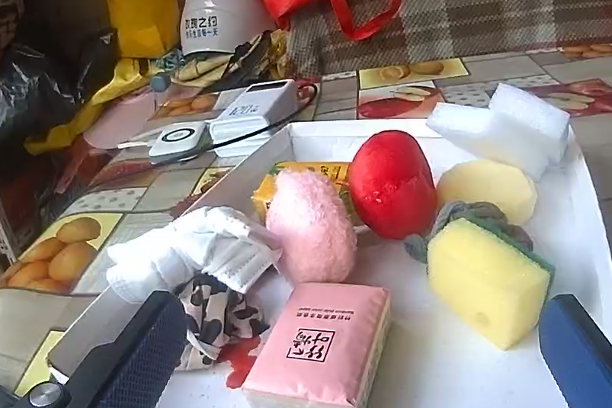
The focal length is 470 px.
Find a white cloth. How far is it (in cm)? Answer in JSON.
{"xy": [201, 251], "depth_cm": 21.0}
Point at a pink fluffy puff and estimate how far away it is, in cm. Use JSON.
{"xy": [312, 236], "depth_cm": 24.0}
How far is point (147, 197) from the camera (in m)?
0.42
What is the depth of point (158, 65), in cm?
91.4
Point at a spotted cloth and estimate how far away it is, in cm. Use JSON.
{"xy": [220, 319], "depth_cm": 21.8}
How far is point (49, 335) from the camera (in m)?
0.25
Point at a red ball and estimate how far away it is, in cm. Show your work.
Pixel: (392, 186)
Opposite edges: (375, 134), (407, 237)
Span in pixels = √((407 - 375)² + (237 - 134)²) = 108 px
Actual span ≈ 6.5 cm
Distance from the camera = focal length × actual span / span in pixels = 470 × 6.5 / 108 = 28.3 cm
